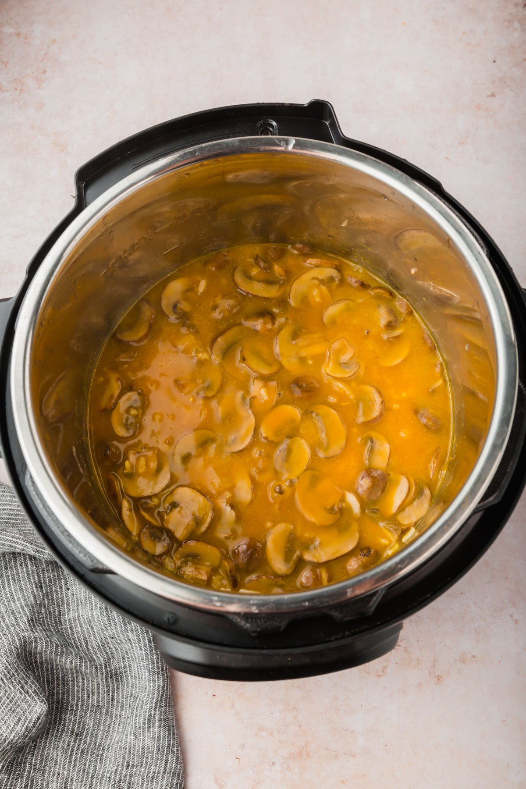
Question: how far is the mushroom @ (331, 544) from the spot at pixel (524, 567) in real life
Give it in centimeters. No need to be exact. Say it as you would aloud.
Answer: twelve centimetres

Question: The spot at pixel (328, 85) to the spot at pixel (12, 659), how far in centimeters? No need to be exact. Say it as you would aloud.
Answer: thirty-eight centimetres

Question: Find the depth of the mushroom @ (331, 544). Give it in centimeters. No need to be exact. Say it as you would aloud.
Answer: forty-nine centimetres

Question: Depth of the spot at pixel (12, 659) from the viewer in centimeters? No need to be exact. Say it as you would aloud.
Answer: fifty-one centimetres

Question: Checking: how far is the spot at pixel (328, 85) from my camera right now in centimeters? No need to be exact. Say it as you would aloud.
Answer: fifty-seven centimetres

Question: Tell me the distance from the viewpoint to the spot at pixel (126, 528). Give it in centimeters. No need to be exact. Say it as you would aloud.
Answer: forty-nine centimetres

